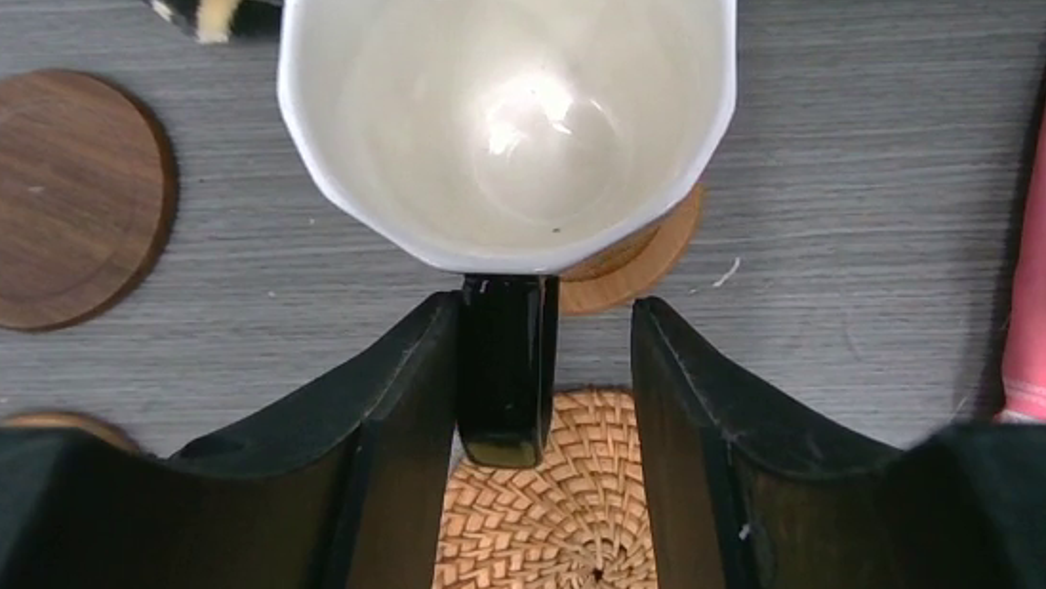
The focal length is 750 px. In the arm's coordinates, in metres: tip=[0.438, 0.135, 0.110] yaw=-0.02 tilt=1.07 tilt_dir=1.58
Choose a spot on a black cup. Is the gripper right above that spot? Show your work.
Black cup: pixel (509, 313)
Spot straight below the gripper: (544, 311)
Offset right in the image ≈ -0.005 m
Offset up in the image ≈ -0.001 m
Image right, in the arm's axes = (cos(yaw), sin(yaw)) = (cos(-0.02), sin(-0.02)) = (1.000, -0.020)
Image up, in the arm's axes = (-sin(yaw), cos(yaw)) = (0.020, 1.000)
Move = offset right * image right + offset up * image up = -0.005 * (1.000, -0.020) + (-0.001) * (0.020, 1.000) = (-0.005, -0.001) m
Target = tip + move = (0.438, 0.135) + (-0.005, -0.001) = (0.433, 0.134) m
Distance to move = sqrt((-0.005)^2 + (-0.001)^2) = 0.005 m
Lined up (within 0.02 m)? 0.005 < 0.02, so yes
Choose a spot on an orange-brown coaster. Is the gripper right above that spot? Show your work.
Orange-brown coaster: pixel (627, 269)
Spot straight below the gripper: (544, 311)
Offset right in the image ≈ 0.021 m
Offset up in the image ≈ 0.020 m
Image right, in the arm's axes = (cos(yaw), sin(yaw)) = (cos(-0.02), sin(-0.02)) = (1.000, -0.020)
Image up, in the arm's axes = (-sin(yaw), cos(yaw)) = (0.020, 1.000)
Move = offset right * image right + offset up * image up = 0.021 * (1.000, -0.020) + 0.020 * (0.020, 1.000) = (0.021, 0.020) m
Target = tip + move = (0.438, 0.135) + (0.021, 0.020) = (0.459, 0.155) m
Distance to move = sqrt(0.021^2 + 0.020^2) = 0.029 m
Lined up (within 0.02 m)? 0.029 >= 0.02, so no
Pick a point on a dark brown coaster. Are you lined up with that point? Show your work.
Dark brown coaster: pixel (63, 161)
Spot straight below the gripper: (544, 311)
Offset right in the image ≈ -0.168 m
Offset up in the image ≈ 0.058 m
Image right, in the arm's axes = (cos(yaw), sin(yaw)) = (cos(-0.02), sin(-0.02)) = (1.000, -0.020)
Image up, in the arm's axes = (-sin(yaw), cos(yaw)) = (0.020, 1.000)
Move = offset right * image right + offset up * image up = -0.168 * (1.000, -0.020) + 0.058 * (0.020, 1.000) = (-0.167, 0.061) m
Target = tip + move = (0.438, 0.135) + (-0.167, 0.061) = (0.271, 0.196) m
Distance to move = sqrt((-0.167)^2 + 0.061^2) = 0.178 m
Lined up (within 0.02 m)? 0.178 >= 0.02, so no
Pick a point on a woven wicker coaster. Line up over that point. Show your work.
Woven wicker coaster: pixel (547, 561)
Spot straight below the gripper: (544, 311)
Offset right in the image ≈ -0.005 m
Offset up in the image ≈ -0.068 m
Image right, in the arm's axes = (cos(yaw), sin(yaw)) = (cos(-0.02), sin(-0.02)) = (1.000, -0.020)
Image up, in the arm's axes = (-sin(yaw), cos(yaw)) = (0.020, 1.000)
Move = offset right * image right + offset up * image up = -0.005 * (1.000, -0.020) + (-0.068) * (0.020, 1.000) = (-0.006, -0.068) m
Target = tip + move = (0.438, 0.135) + (-0.006, -0.068) = (0.432, 0.067) m
Distance to move = sqrt((-0.006)^2 + (-0.068)^2) = 0.068 m
Lined up before moving (within 0.02 m)? 0.068 >= 0.02, so no
